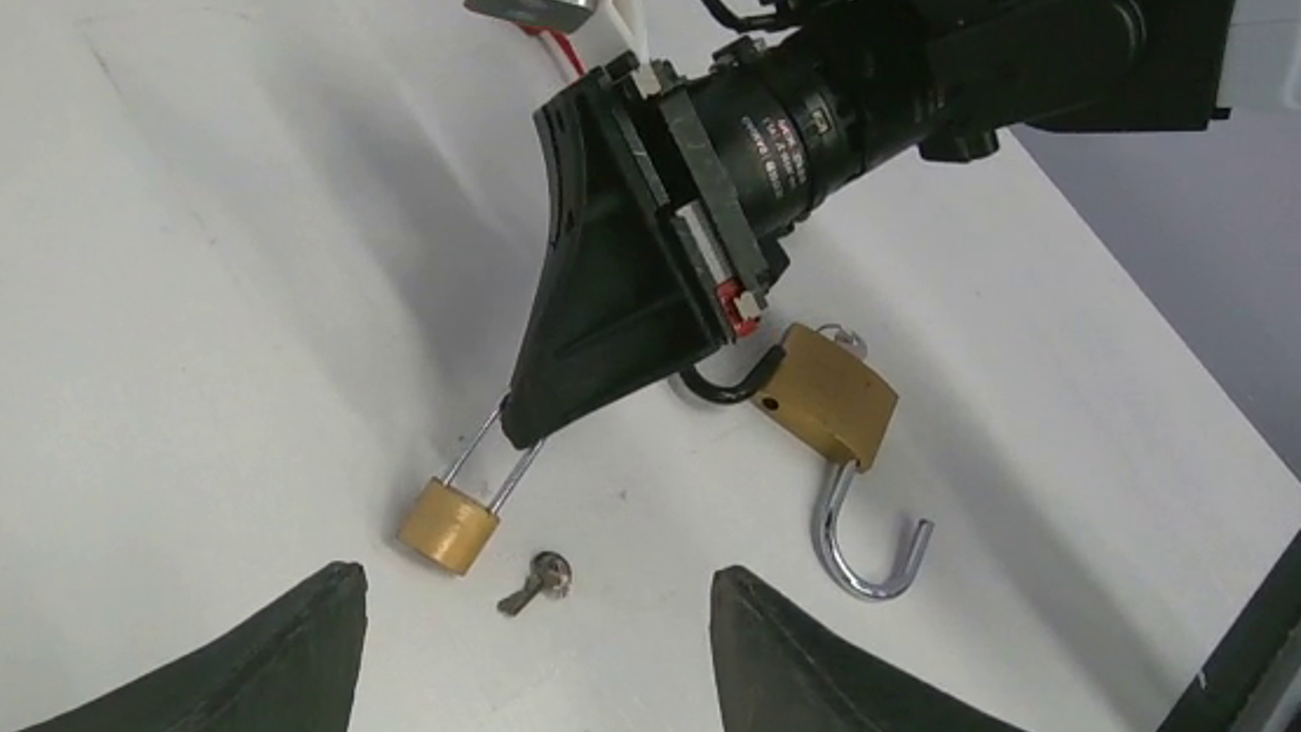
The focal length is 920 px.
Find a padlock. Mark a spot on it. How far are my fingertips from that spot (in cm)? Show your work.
Where the fingertips would meet: pixel (532, 583), depth ≈ 14.9 cm
Padlock: pixel (823, 392), depth ≈ 43.9 cm
Forward = object depth - fingertip depth = 43.9 - 14.9 = 29.0 cm
Right of the fingertips ≈ 13.3 cm
Down from the fingertips ≈ -5.5 cm
Straight-line distance = √(forward² + right² + down²) = √(29.0² + 13.3² + (-5.5)²) = 32.4 cm
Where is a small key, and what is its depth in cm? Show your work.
Location: (547, 580)
Opposite edges: (524, 609), (564, 557)
Size in pixels = √((564 - 524)² + (609 - 557)²) = 66 px
Physical size ≈ 2.6 cm
Depth = focal length · physical size / size in pixels = 920 · 2.6 / 66 = 36.2 cm
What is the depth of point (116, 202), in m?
0.356
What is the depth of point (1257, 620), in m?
0.539
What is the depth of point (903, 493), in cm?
45.7
